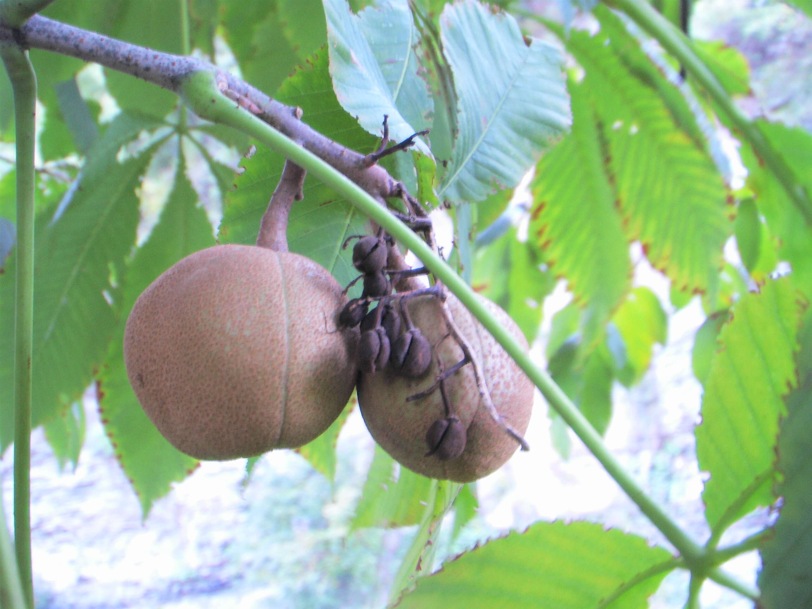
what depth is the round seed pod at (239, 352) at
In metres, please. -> around 0.216 m
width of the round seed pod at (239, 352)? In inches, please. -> around 1.9 in
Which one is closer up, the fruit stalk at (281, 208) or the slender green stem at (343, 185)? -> the slender green stem
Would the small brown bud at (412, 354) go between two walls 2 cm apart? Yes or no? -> yes
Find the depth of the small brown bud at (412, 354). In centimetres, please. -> around 21.6 cm
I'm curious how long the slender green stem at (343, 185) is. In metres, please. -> around 0.129 m
